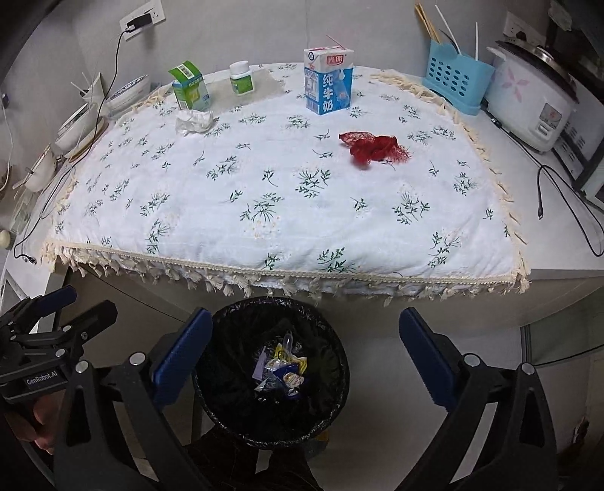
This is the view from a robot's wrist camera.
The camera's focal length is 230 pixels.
(1) Pixel (302, 371) is how far from the camera? I need it in centimeters.
Solution: 55.2
(2) Pixel (423, 145) is further than pixel (361, 281) by how much? I need it in centimeters.
Solution: 5.5
(3) Say the depth of pixel (506, 211). I need it in centimeters.
Solution: 22.4
(4) If I'm looking through this camera, how far away is pixel (153, 172)? I need it in centimeters.
Solution: 28.7
